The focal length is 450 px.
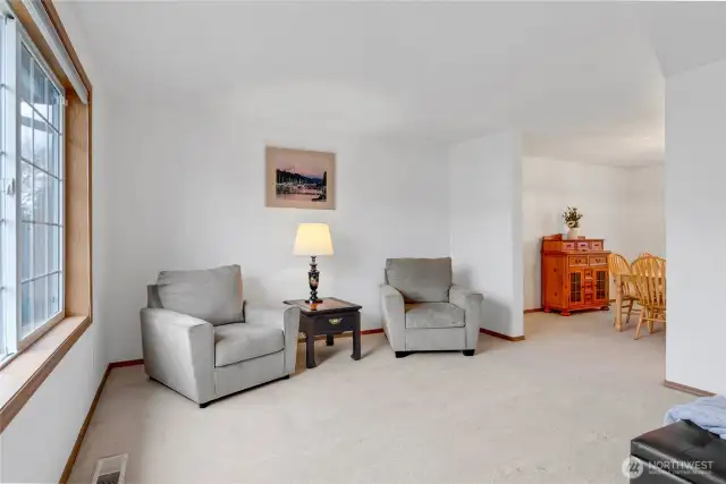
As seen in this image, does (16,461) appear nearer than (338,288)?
Yes

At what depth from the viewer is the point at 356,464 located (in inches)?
83.2

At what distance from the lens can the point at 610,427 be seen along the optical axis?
2484 millimetres

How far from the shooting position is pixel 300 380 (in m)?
3.36

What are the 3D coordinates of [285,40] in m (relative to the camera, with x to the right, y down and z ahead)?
(-0.44, -1.15, 2.55)

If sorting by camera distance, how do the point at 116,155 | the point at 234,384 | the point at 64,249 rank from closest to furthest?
the point at 64,249 < the point at 234,384 < the point at 116,155

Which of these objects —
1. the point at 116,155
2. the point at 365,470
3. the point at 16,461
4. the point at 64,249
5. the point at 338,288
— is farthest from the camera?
the point at 338,288

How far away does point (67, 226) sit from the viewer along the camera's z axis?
2547 mm

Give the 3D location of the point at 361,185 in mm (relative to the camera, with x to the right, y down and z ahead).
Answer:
(-19, -622, 4902)

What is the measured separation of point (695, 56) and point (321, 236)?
300cm

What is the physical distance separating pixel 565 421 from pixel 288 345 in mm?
1905

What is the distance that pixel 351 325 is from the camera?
3904 mm

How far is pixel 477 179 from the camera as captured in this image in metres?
5.06

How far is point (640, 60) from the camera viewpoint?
2869mm

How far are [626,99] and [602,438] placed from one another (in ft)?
8.90

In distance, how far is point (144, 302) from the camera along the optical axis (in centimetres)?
384

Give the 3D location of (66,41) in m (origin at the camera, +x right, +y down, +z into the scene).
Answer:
(-1.37, -0.92, 2.06)

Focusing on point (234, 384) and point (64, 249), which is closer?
point (64, 249)

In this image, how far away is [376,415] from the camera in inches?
106

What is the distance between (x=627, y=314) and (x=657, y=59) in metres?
3.29

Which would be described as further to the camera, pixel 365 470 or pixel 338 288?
pixel 338 288

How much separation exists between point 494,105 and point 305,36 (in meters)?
1.94

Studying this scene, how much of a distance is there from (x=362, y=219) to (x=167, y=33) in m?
2.80
